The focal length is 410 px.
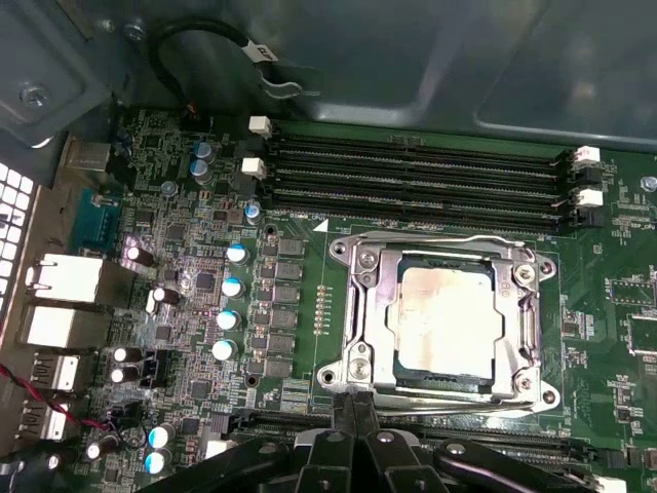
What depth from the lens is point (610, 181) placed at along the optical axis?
0.646ft

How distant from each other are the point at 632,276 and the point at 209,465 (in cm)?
19.6

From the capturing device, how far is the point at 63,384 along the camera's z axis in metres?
0.16

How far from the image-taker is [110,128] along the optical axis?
194mm

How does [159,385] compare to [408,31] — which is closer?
[408,31]

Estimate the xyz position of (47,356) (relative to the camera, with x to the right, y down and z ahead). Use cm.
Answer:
(-11.1, 4.1, 15.9)

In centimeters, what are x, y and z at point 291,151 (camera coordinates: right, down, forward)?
(-1.7, -4.8, 19.5)

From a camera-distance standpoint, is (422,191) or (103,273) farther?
(422,191)

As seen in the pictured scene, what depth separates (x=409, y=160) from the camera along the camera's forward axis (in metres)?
0.20

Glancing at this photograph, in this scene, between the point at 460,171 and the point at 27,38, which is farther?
the point at 460,171

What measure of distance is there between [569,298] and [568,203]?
1.69 inches

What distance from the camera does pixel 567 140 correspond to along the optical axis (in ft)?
0.65

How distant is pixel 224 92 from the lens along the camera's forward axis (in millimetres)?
186

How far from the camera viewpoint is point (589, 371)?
6.95 inches

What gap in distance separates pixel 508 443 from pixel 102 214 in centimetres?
20.2

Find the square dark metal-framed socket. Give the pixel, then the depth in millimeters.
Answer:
(441,319), 172 millimeters

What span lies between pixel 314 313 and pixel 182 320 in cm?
5.8

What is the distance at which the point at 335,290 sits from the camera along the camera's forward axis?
0.18 meters
